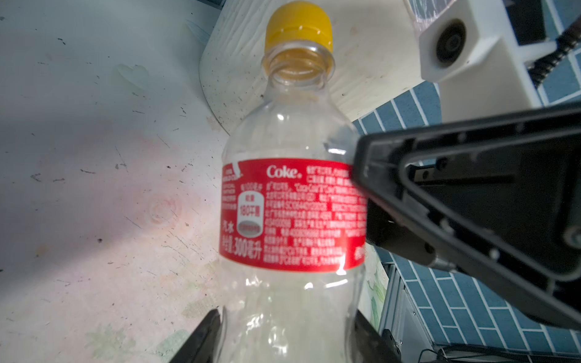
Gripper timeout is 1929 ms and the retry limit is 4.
(1) Which is farther from the spot the photo was taken from, the point @ (362,77) or the bottle @ (292,214)? Tell me briefly.
Solution: The point @ (362,77).
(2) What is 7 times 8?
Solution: 7 times 8 is 56.
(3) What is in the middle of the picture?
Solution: A clear plastic bottle
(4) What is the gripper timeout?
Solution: 1929 ms
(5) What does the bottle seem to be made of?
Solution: Plastic
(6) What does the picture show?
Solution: A clear bottle with a red label and yellow cap is near a black gripper, above a pale, marked surface with blue tiles to the right.
